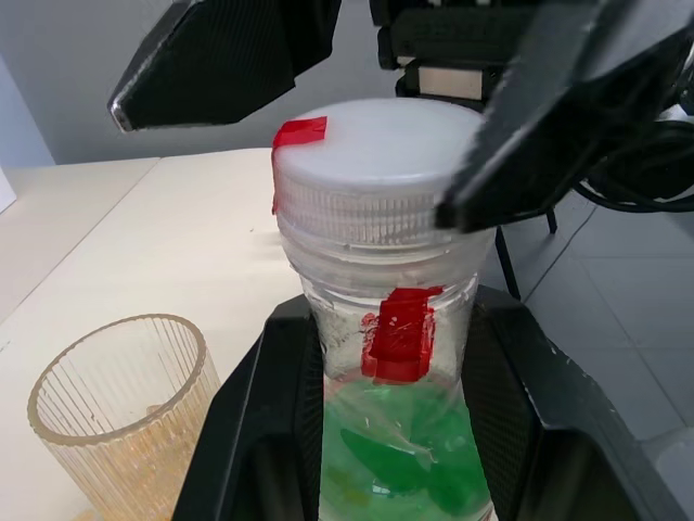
Input: What depth would a depth sensor at the camera report for the point at (410, 267)? Reply in plain English.
Output: Close to 6.1cm.
Input: What depth would a depth sensor at the camera report for the point at (115, 443)? Reply in plain English.
Output: Close to 15.3cm.
Input: What depth would a depth sensor at the camera report for the point at (437, 454)? Reply in plain English.
Output: Close to 9.5cm.
Input: What depth would a depth sensor at the camera report for the point at (624, 138)? Reply in plain English.
Output: Close to 6.7cm.
Input: What depth would a depth sensor at the camera report for the point at (310, 263)? Reply in plain English.
Output: Close to 6.6cm.
Input: What depth would a depth sensor at the camera report for the point at (389, 305)? Reply in plain English.
Output: Close to 6.5cm.
Input: Could you estimate how far the point at (465, 334) is from the camera? Reply in plain English.
Output: About 7.7cm from the camera.
